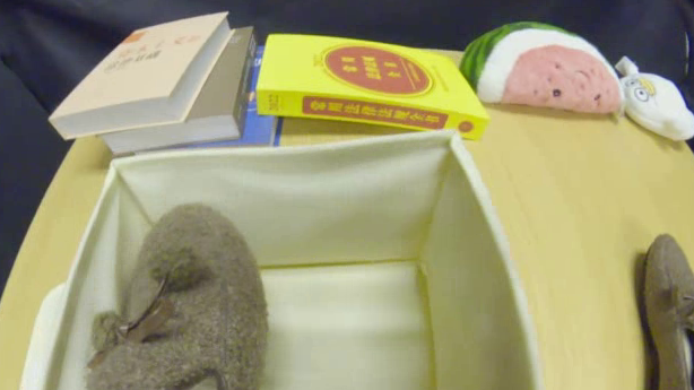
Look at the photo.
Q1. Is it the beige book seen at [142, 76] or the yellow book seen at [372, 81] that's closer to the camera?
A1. the beige book

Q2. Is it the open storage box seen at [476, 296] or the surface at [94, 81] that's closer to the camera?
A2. the open storage box seen at [476, 296]

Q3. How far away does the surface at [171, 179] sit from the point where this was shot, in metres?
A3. 0.182m

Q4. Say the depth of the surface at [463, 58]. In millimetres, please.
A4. 492mm

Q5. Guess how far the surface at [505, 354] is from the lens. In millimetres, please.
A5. 127mm

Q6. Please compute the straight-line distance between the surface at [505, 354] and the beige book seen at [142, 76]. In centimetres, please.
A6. 41.6cm

